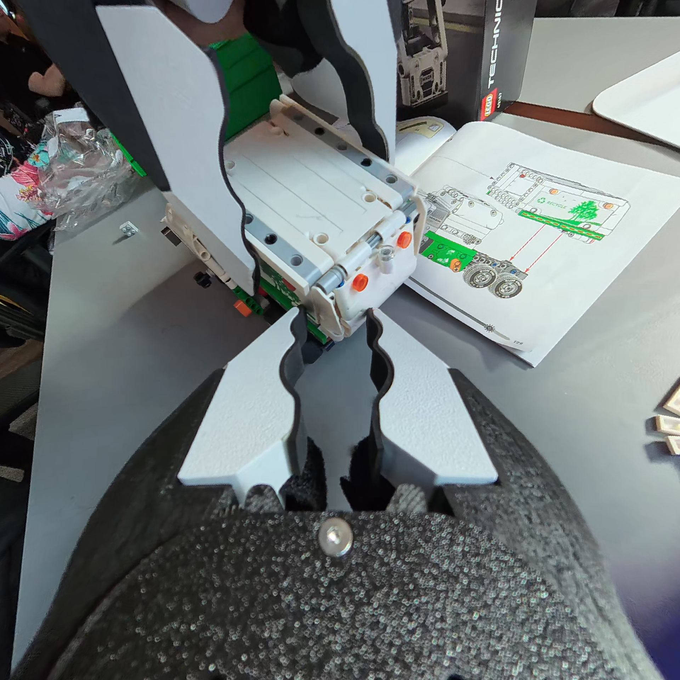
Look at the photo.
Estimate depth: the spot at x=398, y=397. 83 millimeters.
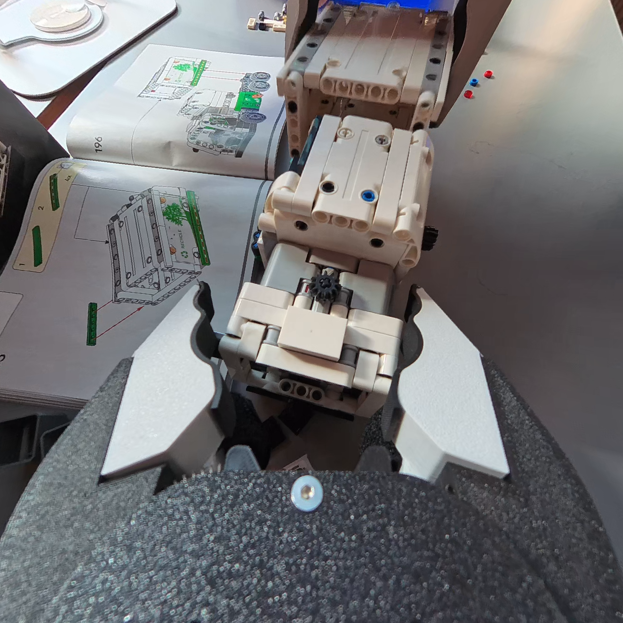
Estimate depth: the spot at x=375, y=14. 154 millimeters.
